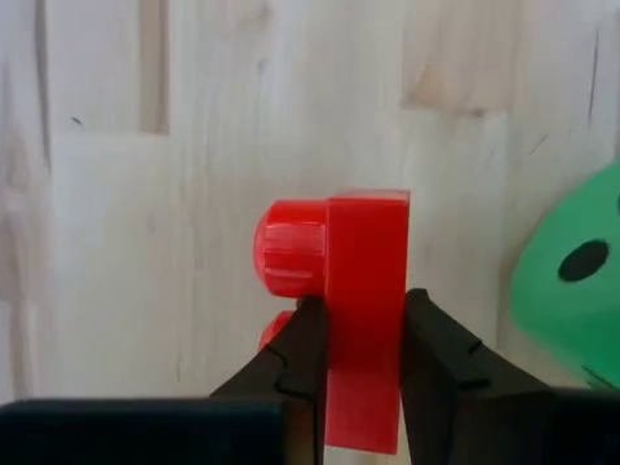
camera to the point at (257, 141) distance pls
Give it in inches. I'd say 6.2 in.
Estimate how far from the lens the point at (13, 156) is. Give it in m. The depth is 0.153 m.
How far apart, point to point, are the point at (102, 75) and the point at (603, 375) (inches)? 7.4 in
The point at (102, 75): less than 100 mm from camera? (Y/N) N
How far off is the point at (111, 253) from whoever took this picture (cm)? It's about 15.8 cm away.
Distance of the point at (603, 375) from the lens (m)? About 0.113 m.
